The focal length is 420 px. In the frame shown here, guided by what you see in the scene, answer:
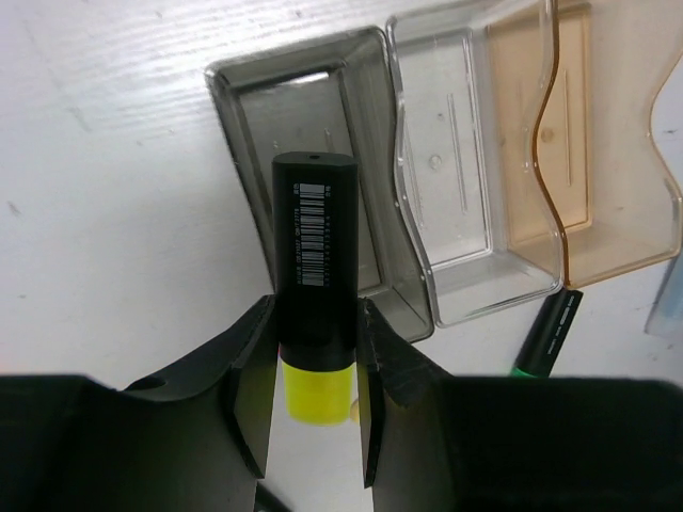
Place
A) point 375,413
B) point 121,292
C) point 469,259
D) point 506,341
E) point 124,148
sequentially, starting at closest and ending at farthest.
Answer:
point 375,413 → point 124,148 → point 121,292 → point 469,259 → point 506,341

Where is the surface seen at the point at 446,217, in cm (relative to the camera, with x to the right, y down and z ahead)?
(7.7, -2.9, 28.5)

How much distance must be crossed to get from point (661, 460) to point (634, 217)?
1.162ft

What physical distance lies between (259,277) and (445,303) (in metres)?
0.135

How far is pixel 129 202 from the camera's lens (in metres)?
0.243

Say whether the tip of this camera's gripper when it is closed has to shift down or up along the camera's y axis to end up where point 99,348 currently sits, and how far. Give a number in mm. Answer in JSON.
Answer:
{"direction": "down", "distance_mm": 40}

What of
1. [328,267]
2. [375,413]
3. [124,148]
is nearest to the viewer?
[375,413]

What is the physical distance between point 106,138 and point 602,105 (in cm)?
31.6

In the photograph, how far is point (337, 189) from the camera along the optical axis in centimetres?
11.6

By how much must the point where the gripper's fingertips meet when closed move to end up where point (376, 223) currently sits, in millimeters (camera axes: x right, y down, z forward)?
(33, -41, 126)

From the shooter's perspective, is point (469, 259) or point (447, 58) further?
point (469, 259)

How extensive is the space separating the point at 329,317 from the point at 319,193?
0.040 metres

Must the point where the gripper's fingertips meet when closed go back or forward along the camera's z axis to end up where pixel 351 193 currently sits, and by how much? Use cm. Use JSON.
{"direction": "back", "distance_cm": 3.0}

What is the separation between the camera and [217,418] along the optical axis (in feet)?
0.226

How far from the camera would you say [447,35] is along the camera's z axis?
0.816 feet

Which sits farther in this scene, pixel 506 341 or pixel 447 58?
pixel 506 341

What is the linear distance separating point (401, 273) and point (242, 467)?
0.195 meters

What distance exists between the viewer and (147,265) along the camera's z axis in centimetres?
25.7

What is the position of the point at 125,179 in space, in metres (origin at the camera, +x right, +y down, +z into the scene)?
(-0.120, -0.046, 0.239)

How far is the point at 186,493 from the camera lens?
0.205ft

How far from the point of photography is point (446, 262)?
11.65 inches

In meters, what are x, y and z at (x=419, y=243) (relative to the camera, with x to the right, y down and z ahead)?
(0.047, -0.009, 0.228)

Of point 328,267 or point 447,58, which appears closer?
point 328,267

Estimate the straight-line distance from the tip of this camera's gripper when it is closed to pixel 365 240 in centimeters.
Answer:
13.4

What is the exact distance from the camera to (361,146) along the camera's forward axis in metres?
0.255

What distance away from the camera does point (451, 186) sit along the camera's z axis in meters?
0.279

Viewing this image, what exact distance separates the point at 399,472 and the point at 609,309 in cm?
35.0
